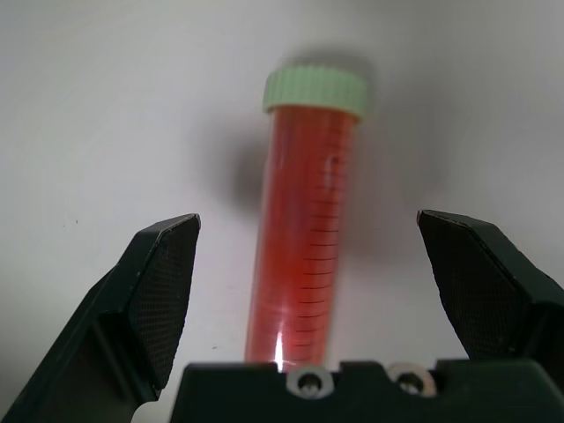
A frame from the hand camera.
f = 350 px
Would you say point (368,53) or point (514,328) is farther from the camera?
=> Point (368,53) sits farther back.
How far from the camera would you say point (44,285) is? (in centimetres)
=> Estimated at 14.7 centimetres.
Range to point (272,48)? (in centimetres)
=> Roughly 12.7 centimetres.
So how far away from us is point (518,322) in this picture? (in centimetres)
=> Depth: 6.3 centimetres.
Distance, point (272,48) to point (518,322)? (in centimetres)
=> Straight line: 11.2 centimetres.
